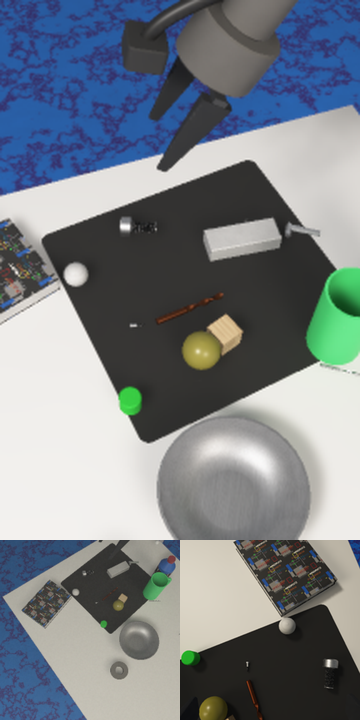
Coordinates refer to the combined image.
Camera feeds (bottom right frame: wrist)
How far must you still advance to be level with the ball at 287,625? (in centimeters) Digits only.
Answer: 24.4
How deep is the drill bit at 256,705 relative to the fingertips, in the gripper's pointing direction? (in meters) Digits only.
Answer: 0.201
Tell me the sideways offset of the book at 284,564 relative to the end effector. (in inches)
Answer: right by 1.1
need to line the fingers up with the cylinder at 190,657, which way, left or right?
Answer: left
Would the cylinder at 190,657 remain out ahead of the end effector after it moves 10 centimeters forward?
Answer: Yes.
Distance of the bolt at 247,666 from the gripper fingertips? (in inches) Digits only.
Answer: 10.3
